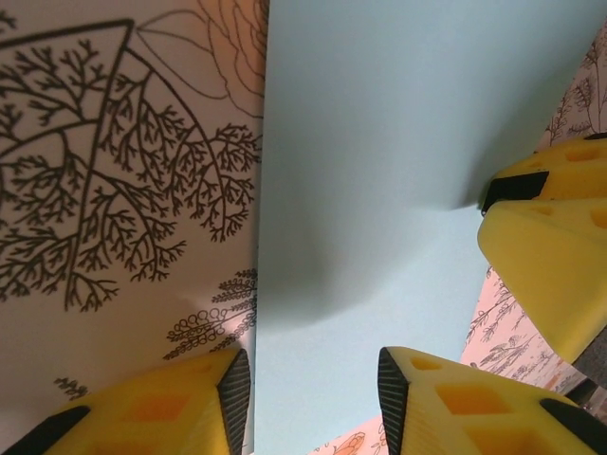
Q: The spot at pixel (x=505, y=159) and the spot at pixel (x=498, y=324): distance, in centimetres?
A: 10.1 cm
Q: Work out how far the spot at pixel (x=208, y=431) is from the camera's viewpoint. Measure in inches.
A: 2.4 in
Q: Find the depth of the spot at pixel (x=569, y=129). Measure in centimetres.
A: 13.4 cm
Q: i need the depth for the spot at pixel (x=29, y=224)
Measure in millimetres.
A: 55 mm
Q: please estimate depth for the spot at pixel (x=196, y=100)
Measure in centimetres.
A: 6.0 cm
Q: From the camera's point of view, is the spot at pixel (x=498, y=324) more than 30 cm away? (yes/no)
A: No
